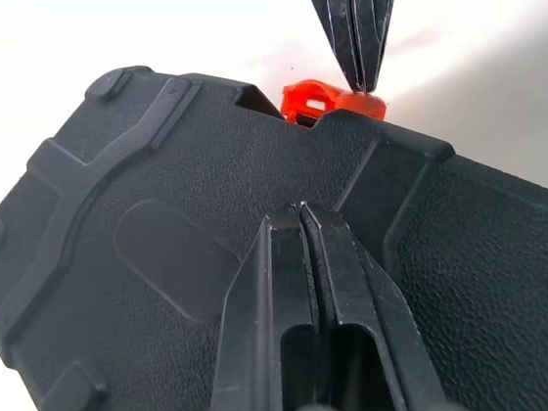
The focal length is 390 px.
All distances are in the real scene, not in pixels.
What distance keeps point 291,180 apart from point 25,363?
104 mm

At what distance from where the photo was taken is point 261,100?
0.144 m

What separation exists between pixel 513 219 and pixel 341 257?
0.158 feet

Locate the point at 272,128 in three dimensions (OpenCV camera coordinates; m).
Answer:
(-0.001, -0.025, 0.127)

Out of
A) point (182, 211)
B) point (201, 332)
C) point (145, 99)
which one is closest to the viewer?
point (201, 332)

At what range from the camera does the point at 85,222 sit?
0.138m

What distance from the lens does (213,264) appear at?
0.112 metres

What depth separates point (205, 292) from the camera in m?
0.108

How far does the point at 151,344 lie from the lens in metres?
0.107

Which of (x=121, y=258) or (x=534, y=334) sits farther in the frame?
(x=121, y=258)

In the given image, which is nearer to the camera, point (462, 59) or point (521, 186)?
point (521, 186)

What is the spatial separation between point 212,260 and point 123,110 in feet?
0.270

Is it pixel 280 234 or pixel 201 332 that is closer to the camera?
pixel 280 234

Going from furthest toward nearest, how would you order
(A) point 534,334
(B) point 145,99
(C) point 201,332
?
(B) point 145,99
(C) point 201,332
(A) point 534,334

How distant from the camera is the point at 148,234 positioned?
0.126 meters

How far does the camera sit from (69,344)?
118mm

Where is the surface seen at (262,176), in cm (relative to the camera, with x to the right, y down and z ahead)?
(-0.4, -0.9, 11.9)

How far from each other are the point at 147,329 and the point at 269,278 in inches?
2.42

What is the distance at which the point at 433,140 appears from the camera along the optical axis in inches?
4.29

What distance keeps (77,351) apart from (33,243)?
0.170ft

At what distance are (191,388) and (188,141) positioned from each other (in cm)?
7.9

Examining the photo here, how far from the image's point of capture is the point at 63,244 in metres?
0.138

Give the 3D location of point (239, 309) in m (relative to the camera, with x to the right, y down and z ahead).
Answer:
(-0.006, 0.017, 0.063)
